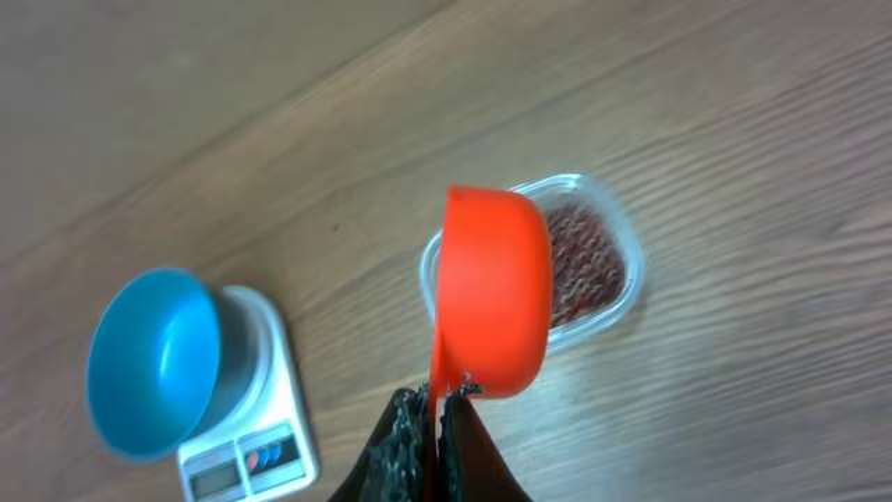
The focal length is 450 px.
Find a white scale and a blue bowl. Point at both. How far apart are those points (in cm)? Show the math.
White scale: pixel (245, 460), depth ≈ 44.5 cm
Blue bowl: pixel (154, 364), depth ≈ 47.2 cm
Difference in the image plane ≈ 14.0 cm
Depth difference = 47.2 − 44.5 = 2.7 cm
Straight-line distance = √(difference in the image plane² + depth difference²) = √(14.0² + 2.7²) = 14.3 cm
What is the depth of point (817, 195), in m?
0.34
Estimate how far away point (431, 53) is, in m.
0.50
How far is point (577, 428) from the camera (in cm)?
36.4
